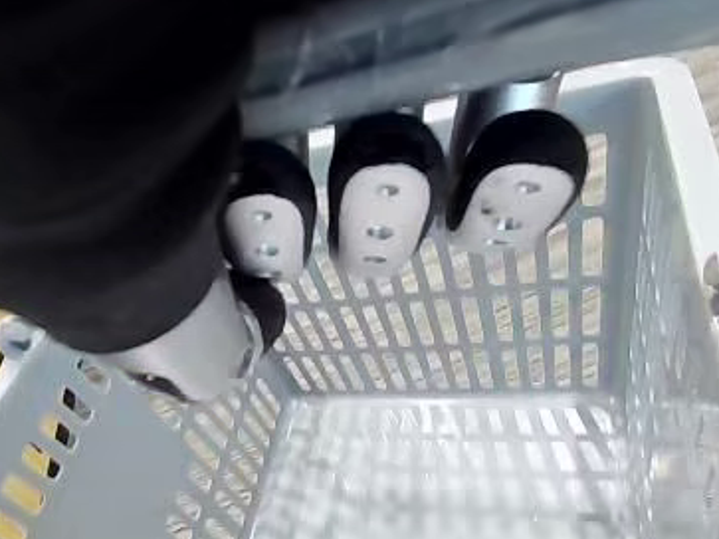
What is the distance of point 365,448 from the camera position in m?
0.366

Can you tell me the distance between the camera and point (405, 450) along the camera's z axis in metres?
0.360

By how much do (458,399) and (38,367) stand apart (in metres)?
0.242

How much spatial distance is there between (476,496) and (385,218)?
28.1 cm

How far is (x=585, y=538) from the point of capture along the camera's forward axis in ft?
1.028

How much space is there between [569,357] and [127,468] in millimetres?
231

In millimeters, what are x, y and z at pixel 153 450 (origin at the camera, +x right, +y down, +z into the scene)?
(-101, 89, 280)

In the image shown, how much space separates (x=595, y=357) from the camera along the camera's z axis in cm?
32.9

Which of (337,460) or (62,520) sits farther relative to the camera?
(337,460)

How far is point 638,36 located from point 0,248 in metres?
0.063

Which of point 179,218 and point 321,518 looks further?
point 321,518

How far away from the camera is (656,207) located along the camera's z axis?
210 millimetres

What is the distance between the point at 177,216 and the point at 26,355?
0.619 ft

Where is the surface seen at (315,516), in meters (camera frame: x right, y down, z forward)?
(-0.026, 0.145, 0.349)

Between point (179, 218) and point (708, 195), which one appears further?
point (708, 195)

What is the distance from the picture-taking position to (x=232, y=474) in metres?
0.341

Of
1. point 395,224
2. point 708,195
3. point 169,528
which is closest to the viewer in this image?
point 395,224

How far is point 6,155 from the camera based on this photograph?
48 millimetres

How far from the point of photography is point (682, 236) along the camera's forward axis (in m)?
0.173

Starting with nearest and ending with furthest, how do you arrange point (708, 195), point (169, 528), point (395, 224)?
point (395, 224) → point (708, 195) → point (169, 528)

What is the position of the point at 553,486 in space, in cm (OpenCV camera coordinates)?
(9.9, 11.3, 33.0)

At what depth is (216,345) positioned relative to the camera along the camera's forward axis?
9.1cm

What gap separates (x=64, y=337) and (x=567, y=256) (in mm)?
261
